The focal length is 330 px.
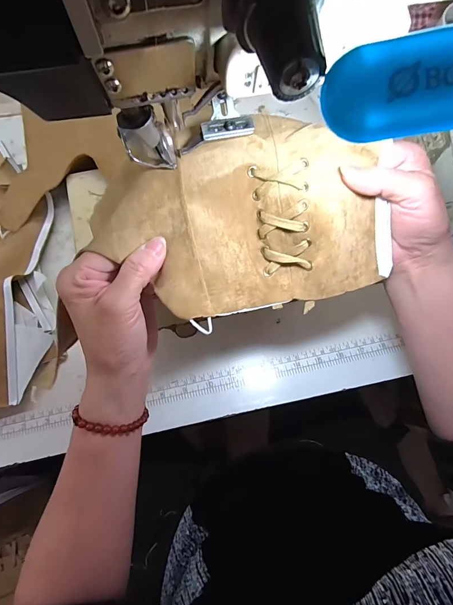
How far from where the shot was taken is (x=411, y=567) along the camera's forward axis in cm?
20.4

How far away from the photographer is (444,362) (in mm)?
282

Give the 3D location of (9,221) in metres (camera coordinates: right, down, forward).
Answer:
(-0.267, -0.099, 0.403)

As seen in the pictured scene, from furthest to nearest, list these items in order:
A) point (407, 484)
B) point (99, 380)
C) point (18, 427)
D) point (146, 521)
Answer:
point (407, 484), point (146, 521), point (18, 427), point (99, 380)

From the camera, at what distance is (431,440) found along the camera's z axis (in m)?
0.320

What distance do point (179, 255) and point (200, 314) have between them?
0.152 feet

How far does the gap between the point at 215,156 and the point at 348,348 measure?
0.864 feet

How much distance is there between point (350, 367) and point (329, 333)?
4.6 centimetres

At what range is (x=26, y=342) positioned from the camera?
1.205 ft

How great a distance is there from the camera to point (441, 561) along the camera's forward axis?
0.668 feet

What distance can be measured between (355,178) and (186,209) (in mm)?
118

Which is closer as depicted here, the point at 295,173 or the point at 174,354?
the point at 295,173

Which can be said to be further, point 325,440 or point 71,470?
point 325,440

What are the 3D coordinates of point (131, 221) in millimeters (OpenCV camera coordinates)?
(-66, -56, 229)

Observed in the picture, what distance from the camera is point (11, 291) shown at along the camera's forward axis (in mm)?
365

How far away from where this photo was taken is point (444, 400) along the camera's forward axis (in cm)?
28.9

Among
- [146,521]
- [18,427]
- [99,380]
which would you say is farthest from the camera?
[146,521]

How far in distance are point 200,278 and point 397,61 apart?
0.158m

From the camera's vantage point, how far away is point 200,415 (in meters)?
0.356

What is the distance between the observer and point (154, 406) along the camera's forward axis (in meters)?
0.358

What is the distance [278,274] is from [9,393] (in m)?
0.308

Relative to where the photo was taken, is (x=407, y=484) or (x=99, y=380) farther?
(x=407, y=484)

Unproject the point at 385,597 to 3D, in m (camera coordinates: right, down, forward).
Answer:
(0.092, 0.172, 0.191)
